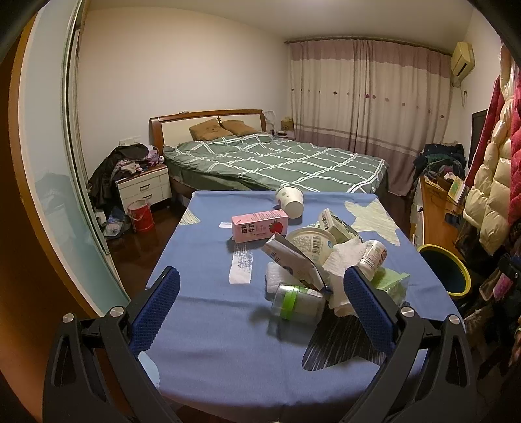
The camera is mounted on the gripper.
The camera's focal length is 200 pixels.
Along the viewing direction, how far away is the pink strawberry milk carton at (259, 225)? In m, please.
The pink strawberry milk carton at (259, 225) sits about 0.443 m away.
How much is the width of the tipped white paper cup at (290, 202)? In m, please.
Probably around 0.069 m.
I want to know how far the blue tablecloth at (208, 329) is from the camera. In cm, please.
Its depth is about 25.9 cm.
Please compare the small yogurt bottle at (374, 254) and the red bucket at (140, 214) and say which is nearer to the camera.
I'd say the small yogurt bottle.
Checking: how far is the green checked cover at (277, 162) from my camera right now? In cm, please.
Somewhere near 173.6 cm.
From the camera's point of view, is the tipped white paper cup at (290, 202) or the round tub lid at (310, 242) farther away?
The tipped white paper cup lies farther out.
